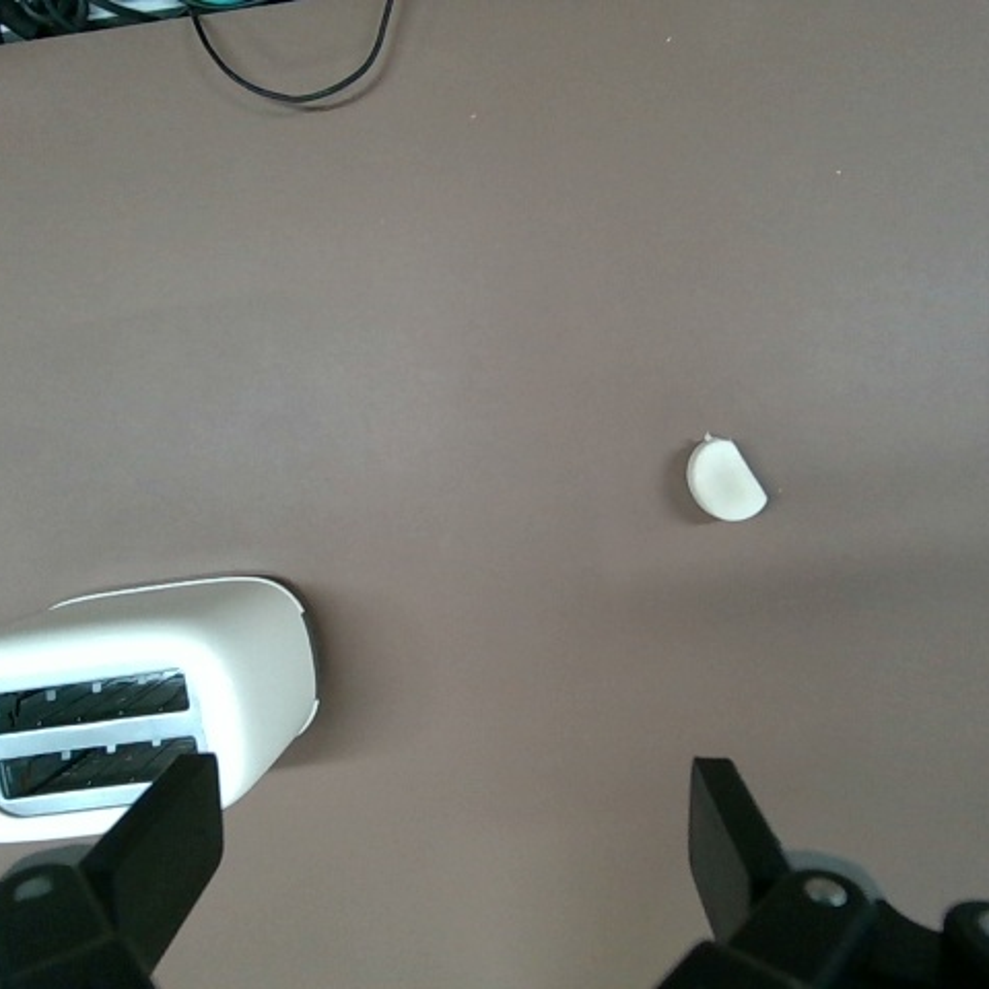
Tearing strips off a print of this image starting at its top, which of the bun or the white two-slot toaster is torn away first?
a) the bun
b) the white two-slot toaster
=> a)
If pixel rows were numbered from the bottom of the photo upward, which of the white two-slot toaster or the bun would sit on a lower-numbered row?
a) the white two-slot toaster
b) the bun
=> a)
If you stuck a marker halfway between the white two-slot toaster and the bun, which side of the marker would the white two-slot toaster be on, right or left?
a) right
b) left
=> b)
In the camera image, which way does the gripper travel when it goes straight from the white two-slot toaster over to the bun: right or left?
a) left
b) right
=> b)
